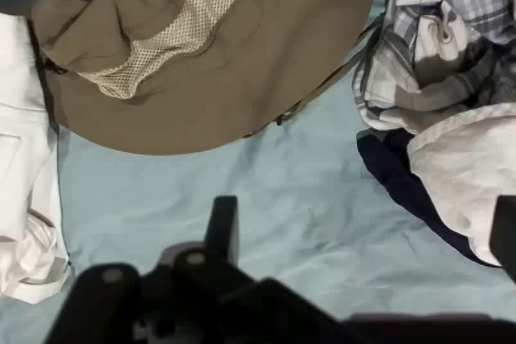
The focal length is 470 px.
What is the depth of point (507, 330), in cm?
9.4
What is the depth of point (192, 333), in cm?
11.7
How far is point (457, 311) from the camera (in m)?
0.66
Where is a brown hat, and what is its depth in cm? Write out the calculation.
Location: (190, 44)
Edge pixels: (57, 67), (359, 30)
Apparent size = √((359 - 57)² + (67 - 30)²) = 304 px
Real size ≈ 27.3 cm
Distance from the camera = focal length × real size / apparent size = 470 × 27.3 / 304 = 42.2 cm
